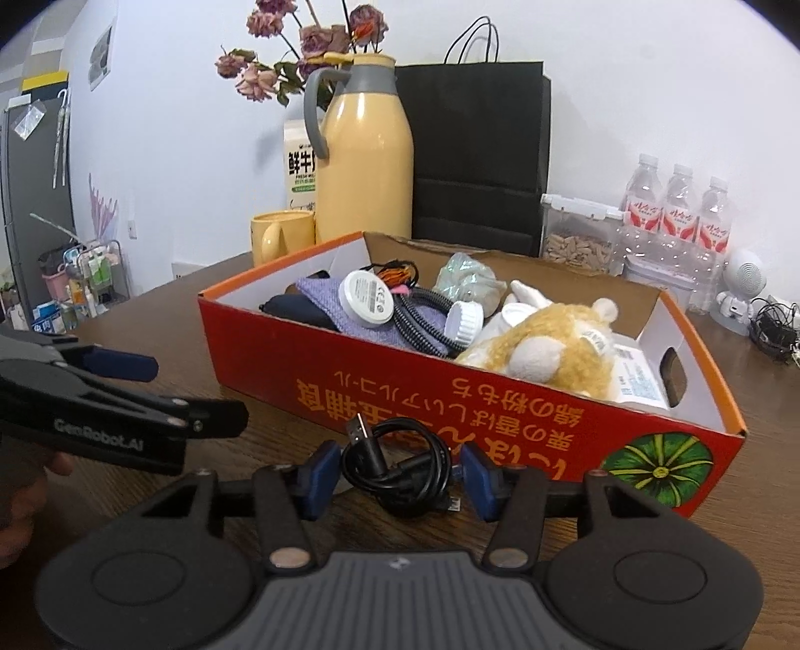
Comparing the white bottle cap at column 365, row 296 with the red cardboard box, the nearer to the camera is the red cardboard box.
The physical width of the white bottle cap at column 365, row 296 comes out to 4.0 cm.
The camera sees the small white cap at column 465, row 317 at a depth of 26.9 cm.
